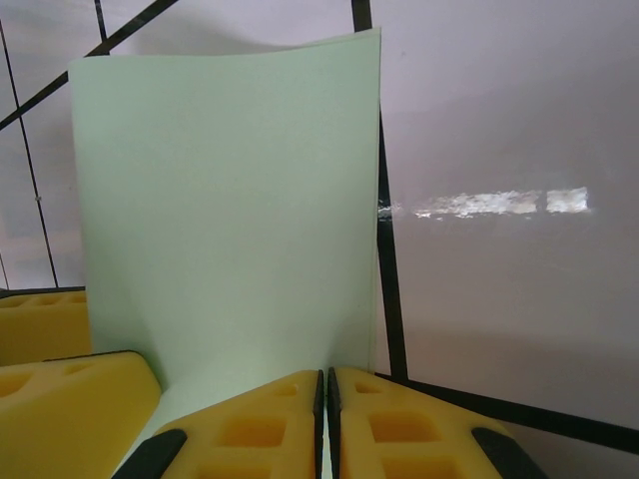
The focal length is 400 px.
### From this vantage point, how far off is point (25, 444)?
7.3 cm.

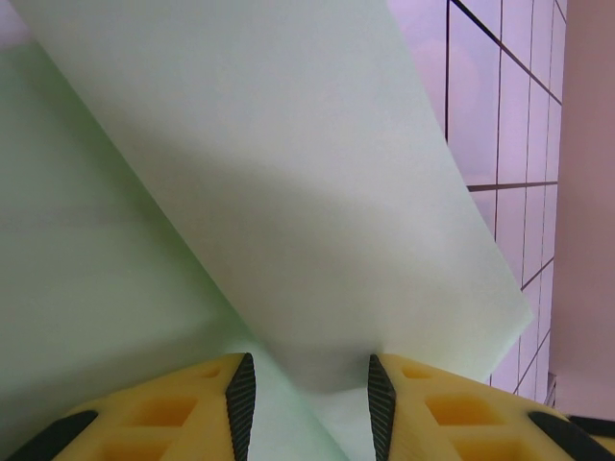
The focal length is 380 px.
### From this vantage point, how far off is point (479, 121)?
24.2 cm.

